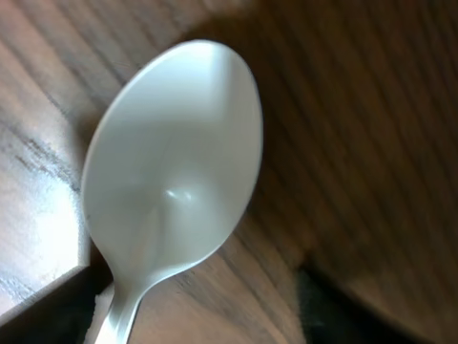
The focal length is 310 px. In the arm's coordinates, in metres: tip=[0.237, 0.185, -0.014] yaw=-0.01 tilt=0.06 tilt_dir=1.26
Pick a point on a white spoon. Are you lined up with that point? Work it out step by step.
White spoon: at (170, 172)
Where the gripper would land: (190, 282)
Offset right in the picture ≈ -0.004 m
Offset up in the picture ≈ 0.039 m
Picture right, in the arm's axes = (cos(yaw), sin(yaw)) = (cos(-0.01), sin(-0.01)) = (1.000, -0.010)
Picture up, in the arm's axes = (-sin(yaw), cos(yaw)) = (0.010, 1.000)
Move = offset right · picture right + offset up · picture up = -0.004 · (1.000, -0.010) + 0.039 · (0.010, 1.000) = (-0.004, 0.039) m
Goal = tip + move = (0.237, 0.185) + (-0.004, 0.039) = (0.233, 0.224) m
Distance to move = √((-0.004)² + 0.039²) = 0.039 m
Lined up (within 0.02 m)? 0.039 ≥ 0.02, so no
